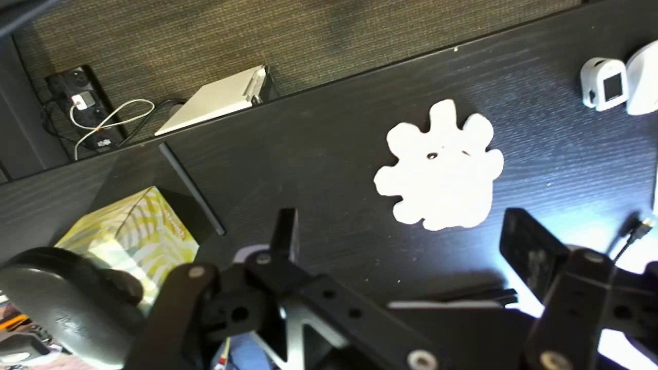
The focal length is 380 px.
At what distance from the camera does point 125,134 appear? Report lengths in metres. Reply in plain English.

Somewhere near 1.204 m.

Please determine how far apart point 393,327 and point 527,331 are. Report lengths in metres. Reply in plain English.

Close to 0.035 m.

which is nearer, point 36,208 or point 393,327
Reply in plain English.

Point 393,327 is the nearer one.

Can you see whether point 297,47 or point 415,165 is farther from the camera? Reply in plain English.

Looks like point 297,47.

